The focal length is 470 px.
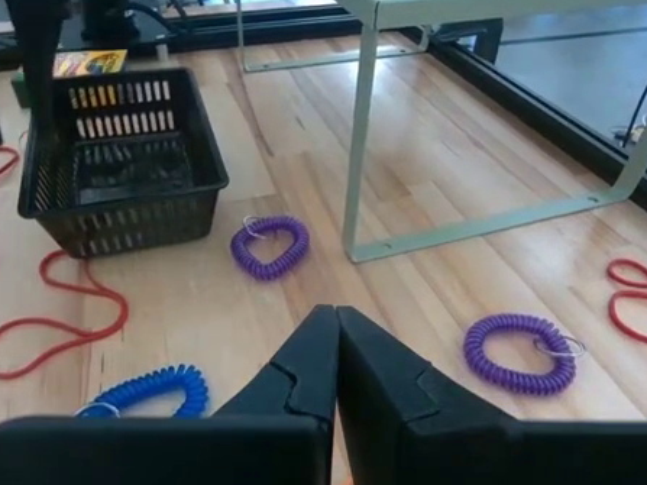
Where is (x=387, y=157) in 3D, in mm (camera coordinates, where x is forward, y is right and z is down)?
(394, 52, -71)

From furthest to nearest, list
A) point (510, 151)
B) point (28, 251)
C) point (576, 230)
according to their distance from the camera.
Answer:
point (510, 151)
point (576, 230)
point (28, 251)

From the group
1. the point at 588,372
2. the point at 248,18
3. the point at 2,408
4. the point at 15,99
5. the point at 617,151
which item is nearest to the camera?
the point at 2,408

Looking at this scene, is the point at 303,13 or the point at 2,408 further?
the point at 303,13

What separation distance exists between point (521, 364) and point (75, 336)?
23.5 centimetres

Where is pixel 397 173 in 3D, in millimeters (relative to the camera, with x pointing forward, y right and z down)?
(377, 58, -55)

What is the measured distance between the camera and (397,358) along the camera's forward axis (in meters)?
0.08

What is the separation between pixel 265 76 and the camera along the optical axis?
1.674ft

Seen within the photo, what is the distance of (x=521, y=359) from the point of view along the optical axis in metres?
0.25

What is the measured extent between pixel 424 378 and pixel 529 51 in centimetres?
339.2

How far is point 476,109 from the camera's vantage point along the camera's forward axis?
467 millimetres

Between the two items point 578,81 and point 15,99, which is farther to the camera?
point 578,81

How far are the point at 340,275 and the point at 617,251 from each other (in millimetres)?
186

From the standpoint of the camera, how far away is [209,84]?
19.25 inches

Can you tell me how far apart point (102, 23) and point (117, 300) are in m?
0.39

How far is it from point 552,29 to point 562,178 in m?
3.58

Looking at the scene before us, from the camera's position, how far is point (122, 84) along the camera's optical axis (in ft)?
1.13

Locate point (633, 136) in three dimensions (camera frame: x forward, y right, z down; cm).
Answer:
(219.6, 140.4, -48.0)

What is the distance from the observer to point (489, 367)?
0.781 feet

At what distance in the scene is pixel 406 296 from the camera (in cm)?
27.9

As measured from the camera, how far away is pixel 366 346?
0.269 ft

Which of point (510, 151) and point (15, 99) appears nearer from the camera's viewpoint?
point (510, 151)

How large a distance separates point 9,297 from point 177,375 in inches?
4.86
